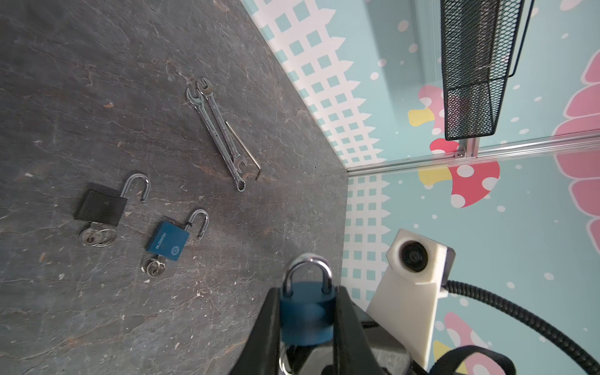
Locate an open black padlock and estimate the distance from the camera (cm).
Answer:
(101, 208), 20.5 cm

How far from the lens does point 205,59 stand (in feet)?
1.112

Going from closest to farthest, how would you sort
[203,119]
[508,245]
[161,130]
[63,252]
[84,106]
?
[63,252]
[84,106]
[161,130]
[203,119]
[508,245]

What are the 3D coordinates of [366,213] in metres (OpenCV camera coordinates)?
(0.251, 0.121, 0.835)

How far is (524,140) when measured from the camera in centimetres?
65.3

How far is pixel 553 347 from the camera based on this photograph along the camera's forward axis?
467 mm

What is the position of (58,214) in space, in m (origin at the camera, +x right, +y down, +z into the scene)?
(-0.223, 0.029, 0.190)

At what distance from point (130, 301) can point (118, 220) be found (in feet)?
0.275

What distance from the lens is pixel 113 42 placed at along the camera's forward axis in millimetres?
237

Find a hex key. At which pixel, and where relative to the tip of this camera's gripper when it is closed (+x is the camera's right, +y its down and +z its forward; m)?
(243, 146), offset (-0.111, -0.112, 0.294)

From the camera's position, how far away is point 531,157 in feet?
2.124

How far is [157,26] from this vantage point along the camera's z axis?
0.280 meters

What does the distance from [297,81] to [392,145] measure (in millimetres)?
411

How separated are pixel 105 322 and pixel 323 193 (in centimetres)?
54.1

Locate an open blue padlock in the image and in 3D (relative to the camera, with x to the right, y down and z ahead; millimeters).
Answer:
(169,240), at (-163, 67, 253)

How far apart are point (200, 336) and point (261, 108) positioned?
382mm

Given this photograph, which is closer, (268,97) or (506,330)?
(268,97)

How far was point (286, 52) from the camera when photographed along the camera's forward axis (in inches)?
21.45

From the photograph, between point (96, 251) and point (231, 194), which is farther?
point (231, 194)

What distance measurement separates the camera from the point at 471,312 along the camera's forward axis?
558 mm
